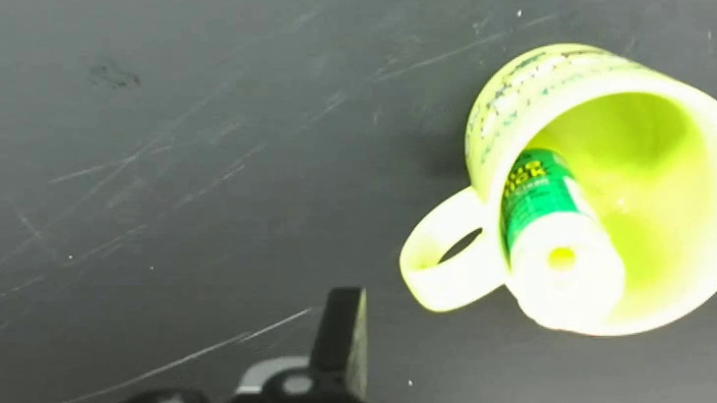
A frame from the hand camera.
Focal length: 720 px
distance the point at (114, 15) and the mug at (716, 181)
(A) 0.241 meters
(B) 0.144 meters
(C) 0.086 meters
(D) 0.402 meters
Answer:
A
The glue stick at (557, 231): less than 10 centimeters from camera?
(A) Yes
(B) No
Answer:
B
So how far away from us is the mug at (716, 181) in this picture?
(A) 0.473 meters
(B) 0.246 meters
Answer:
B
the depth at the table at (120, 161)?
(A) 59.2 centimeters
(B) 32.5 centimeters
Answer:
B
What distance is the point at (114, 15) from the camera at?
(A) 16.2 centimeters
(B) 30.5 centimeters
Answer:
B
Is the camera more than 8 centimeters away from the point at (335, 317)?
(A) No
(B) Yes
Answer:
B
